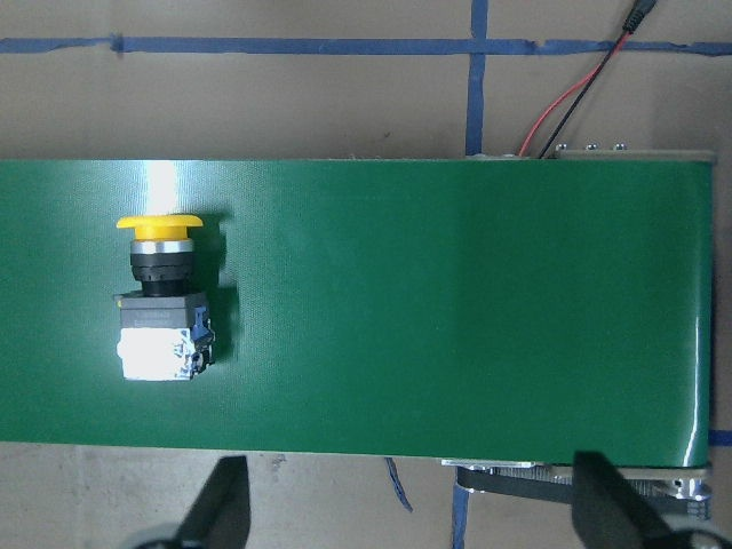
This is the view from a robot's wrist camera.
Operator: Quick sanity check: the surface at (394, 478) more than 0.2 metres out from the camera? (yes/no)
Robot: yes
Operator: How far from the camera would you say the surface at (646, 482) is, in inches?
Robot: 10.3 inches
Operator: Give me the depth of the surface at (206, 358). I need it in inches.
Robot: 10.4 inches
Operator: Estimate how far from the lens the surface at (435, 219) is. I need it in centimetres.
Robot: 26.7 centimetres
